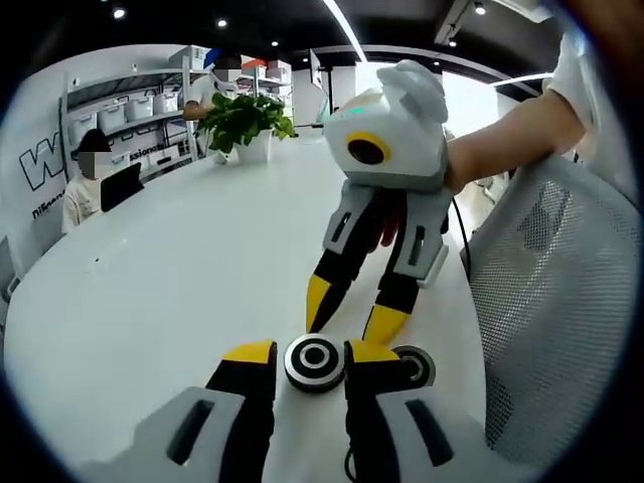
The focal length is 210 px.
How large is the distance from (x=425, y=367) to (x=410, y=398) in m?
0.082

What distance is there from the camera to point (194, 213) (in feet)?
1.261

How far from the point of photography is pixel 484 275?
197 mm

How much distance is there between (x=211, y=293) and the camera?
204 millimetres

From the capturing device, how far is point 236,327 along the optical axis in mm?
170

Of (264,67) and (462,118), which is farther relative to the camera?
(462,118)

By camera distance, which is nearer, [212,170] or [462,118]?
[212,170]

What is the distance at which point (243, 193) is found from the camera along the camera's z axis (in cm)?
46.0

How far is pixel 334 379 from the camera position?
119 millimetres

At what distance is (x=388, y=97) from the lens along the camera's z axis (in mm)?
95

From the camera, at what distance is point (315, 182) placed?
19.56 inches

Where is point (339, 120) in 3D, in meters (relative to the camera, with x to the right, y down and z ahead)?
(0.012, -0.072, 0.107)

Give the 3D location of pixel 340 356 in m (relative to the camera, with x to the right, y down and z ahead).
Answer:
(0.015, 0.076, 0.130)

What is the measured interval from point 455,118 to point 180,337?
20.772ft

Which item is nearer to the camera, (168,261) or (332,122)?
(332,122)

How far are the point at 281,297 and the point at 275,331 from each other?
0.133ft

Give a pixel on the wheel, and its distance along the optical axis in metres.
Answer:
(314, 363), 0.126 metres

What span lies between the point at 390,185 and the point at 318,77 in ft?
7.188
